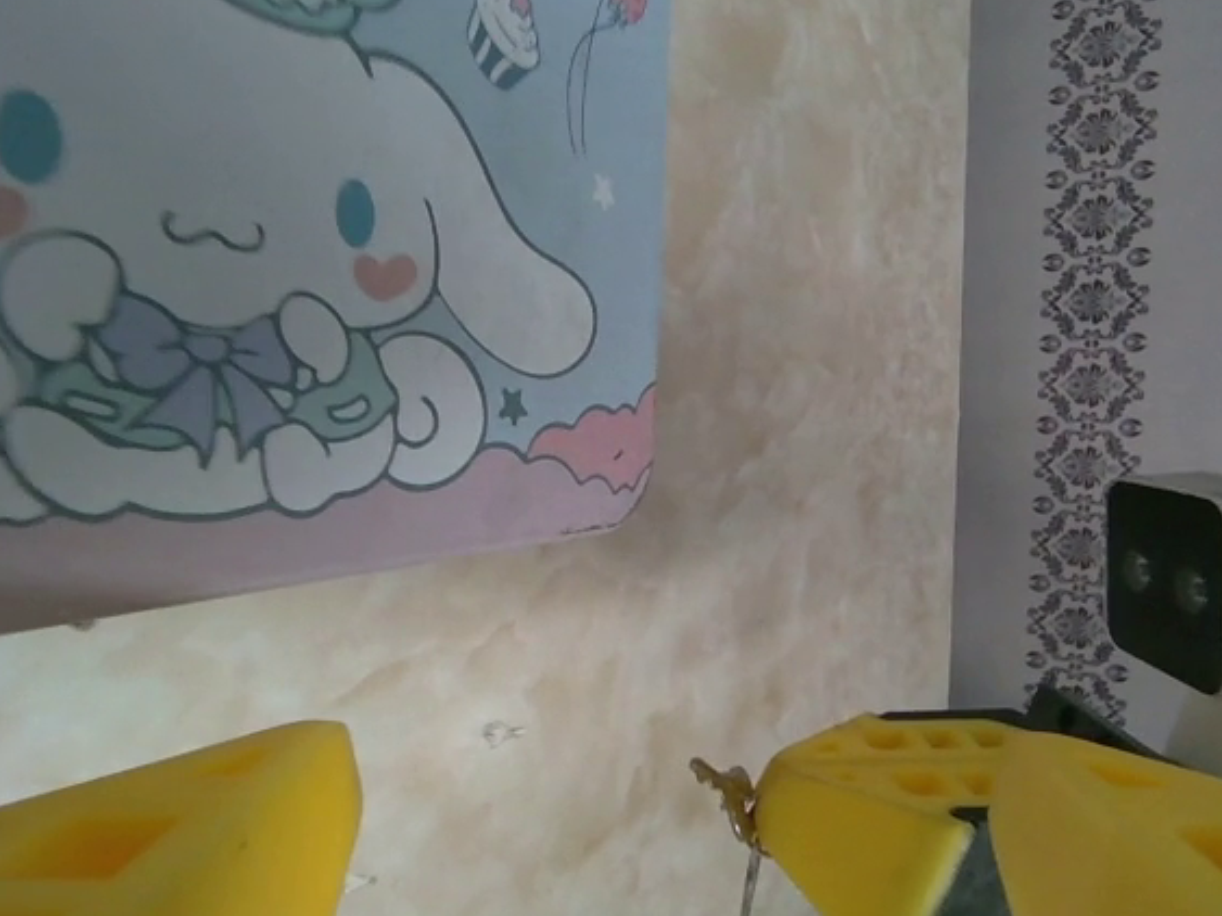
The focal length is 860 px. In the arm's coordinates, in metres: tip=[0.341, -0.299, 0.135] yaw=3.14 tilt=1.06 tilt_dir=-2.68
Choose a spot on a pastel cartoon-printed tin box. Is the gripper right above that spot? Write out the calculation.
Pastel cartoon-printed tin box: at (328, 181)
Going straight down, the gripper lands at: (133, 622)
Error right in the image: about -0.011 m (as if seen from straight overhead; perspective puts the point's pixel right of the landing spot)
Error up in the image: about 0.067 m
Image right, in the arm's axes = (cos(yaw), sin(yaw)) = (cos(3.14), sin(3.14)) = (-1.000, 0.002)
Image up, in the arm's axes = (-sin(yaw), cos(yaw)) = (-0.002, -1.000)
Move = error right * image right + error up * image up = -0.011 * (-1.000, 0.002) + 0.067 * (-0.002, -1.000) = (0.011, -0.067) m
Target = tip + move = (0.341, -0.299) + (0.011, -0.067) = (0.352, -0.366) m
Distance to move = sqrt(0.011^2 + (-0.067)^2) = 0.068 m
Lined up (within 0.02 m)? 0.068 >= 0.02, so no
